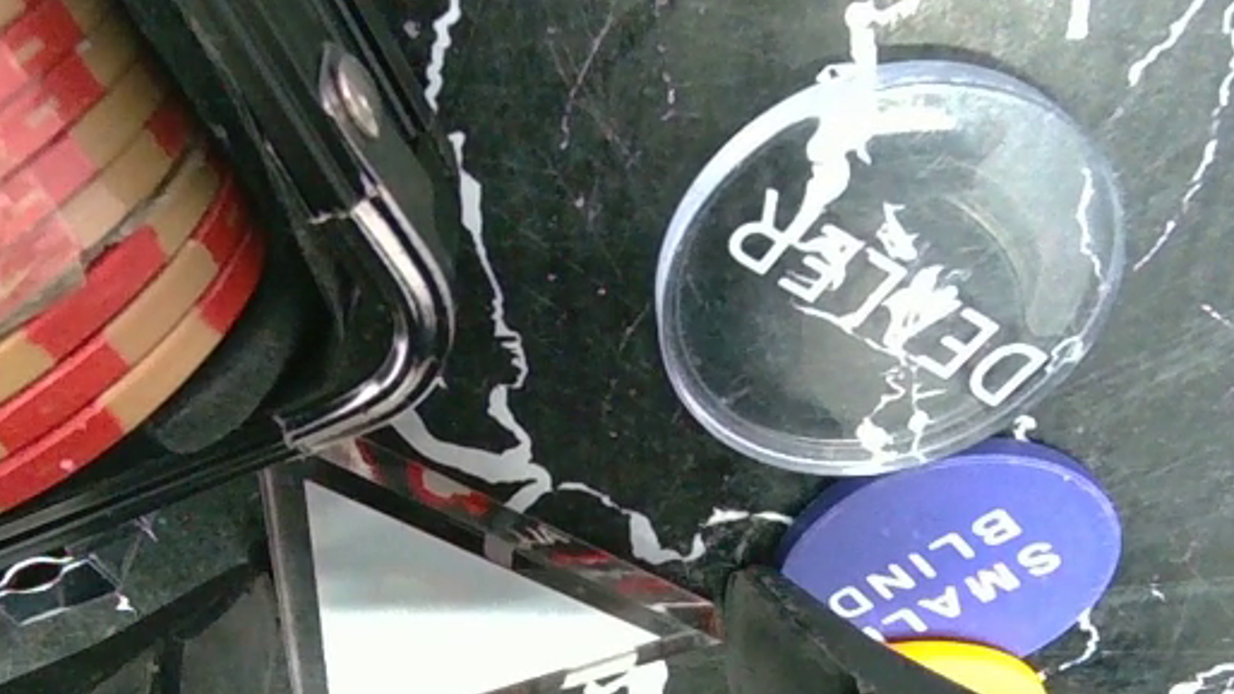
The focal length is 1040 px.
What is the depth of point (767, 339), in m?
0.120
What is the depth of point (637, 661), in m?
0.161
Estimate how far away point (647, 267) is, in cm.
11.7
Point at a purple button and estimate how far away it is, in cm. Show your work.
Position in the image: (959, 548)
Edge pixels: (795, 524), (1118, 558)
Apparent size = √((1118 - 795)² + (558 - 524)²) = 325 px
True size ≈ 4.7 cm
Distance = focal length × true size / apparent size = 1040 × 4.7 / 325 = 15.0 cm
